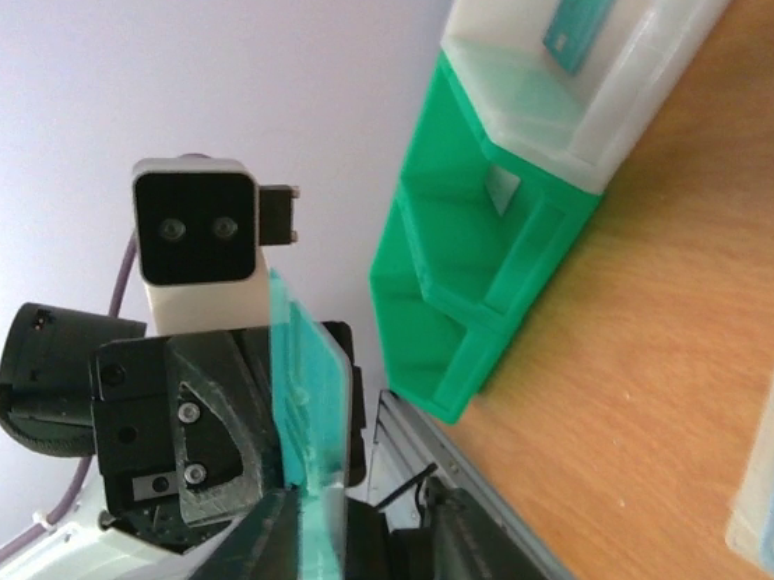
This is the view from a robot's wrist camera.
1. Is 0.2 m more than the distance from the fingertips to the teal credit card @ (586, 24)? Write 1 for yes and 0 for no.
0
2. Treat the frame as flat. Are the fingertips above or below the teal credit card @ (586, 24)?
below
